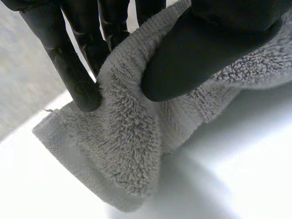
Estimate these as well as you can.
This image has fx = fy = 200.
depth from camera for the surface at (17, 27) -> ~18.6 in
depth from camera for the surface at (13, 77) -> ~19.7 in
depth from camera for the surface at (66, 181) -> ~13.2 in
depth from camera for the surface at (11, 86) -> ~19.9 in
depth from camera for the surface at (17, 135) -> ~20.3 in
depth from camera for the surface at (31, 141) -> ~18.5 in
